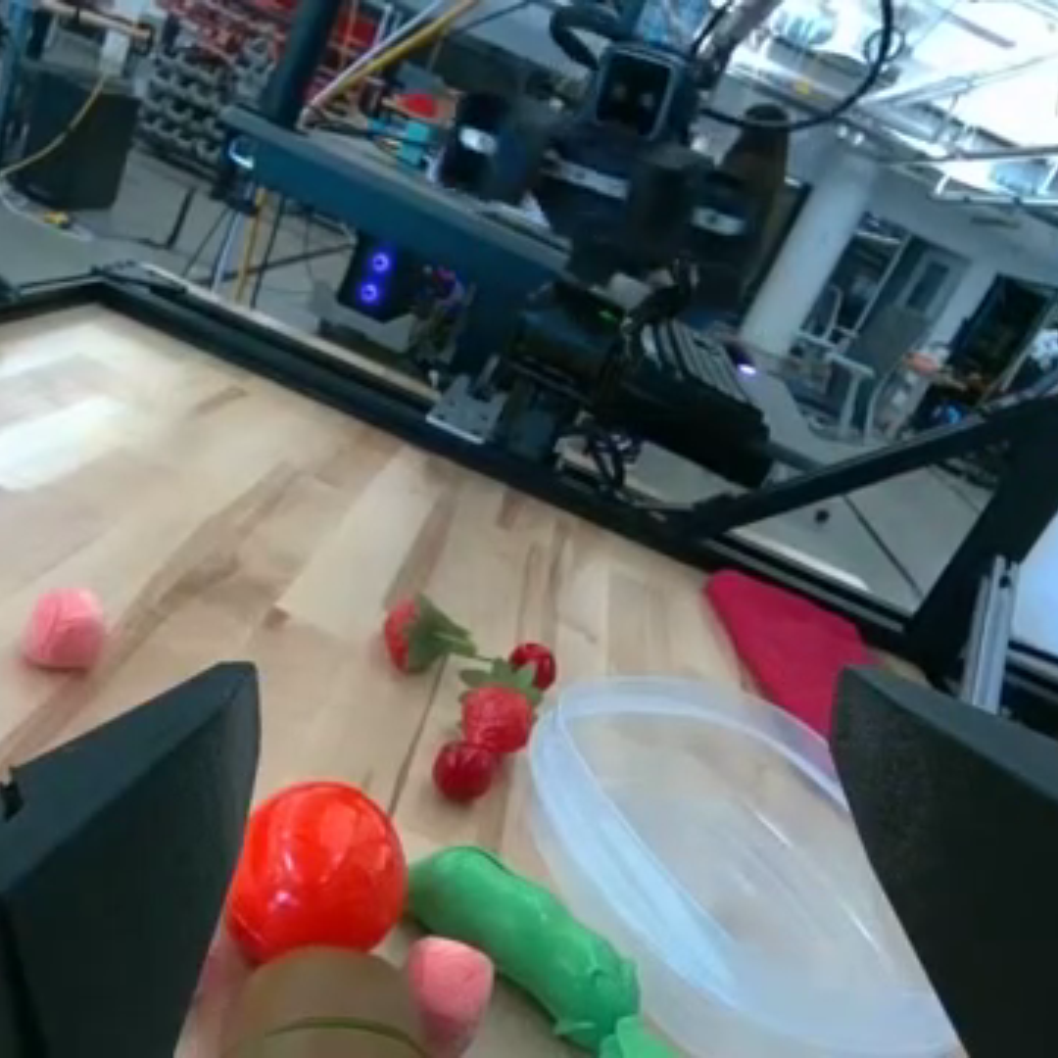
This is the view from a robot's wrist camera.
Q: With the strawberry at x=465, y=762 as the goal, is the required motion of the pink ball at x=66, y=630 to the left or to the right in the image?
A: right
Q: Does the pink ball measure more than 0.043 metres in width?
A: No
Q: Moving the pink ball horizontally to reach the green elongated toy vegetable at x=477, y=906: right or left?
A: right
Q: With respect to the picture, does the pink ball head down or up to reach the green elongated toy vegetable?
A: down
